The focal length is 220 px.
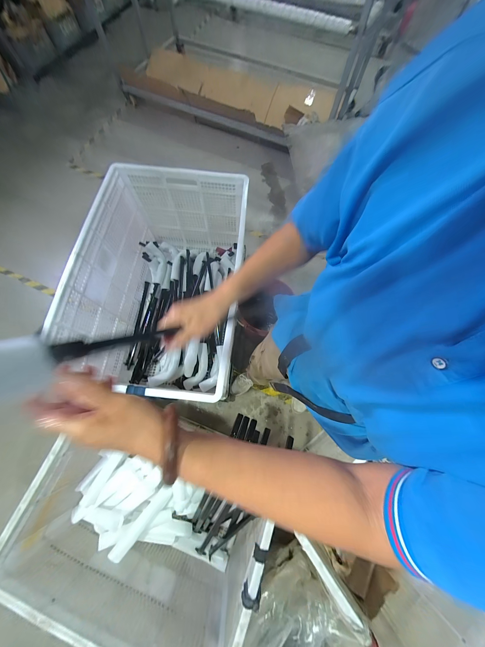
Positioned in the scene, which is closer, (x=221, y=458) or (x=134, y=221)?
(x=221, y=458)

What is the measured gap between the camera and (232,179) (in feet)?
3.585

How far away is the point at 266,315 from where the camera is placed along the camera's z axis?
4.245 ft

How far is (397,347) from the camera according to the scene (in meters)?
0.207

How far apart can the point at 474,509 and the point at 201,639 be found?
45.73 inches

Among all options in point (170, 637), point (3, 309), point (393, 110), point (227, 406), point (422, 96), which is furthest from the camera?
point (3, 309)

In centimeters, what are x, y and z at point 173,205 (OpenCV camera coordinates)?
(-40.5, -69.0, 128.3)

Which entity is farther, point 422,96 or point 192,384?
point 192,384

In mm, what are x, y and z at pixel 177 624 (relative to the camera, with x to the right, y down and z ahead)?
(-226, 1051, 762)

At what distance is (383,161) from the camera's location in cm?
18.0

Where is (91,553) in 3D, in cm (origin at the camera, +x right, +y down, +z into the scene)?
(-61.7, 94.2, 89.4)

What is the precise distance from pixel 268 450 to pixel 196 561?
1.309 m

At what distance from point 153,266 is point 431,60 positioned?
1.469m

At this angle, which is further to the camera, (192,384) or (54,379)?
(192,384)

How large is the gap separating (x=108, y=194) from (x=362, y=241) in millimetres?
1275

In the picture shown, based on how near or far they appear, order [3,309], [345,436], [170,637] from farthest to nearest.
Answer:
[3,309] → [170,637] → [345,436]

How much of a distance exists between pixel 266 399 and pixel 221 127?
8.335 feet

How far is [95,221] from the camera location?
1008 millimetres

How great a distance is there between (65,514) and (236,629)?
86.9 centimetres

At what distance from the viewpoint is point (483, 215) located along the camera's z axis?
139mm

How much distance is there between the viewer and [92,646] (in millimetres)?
646

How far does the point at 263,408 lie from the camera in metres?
1.326

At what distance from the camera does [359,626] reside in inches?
24.95
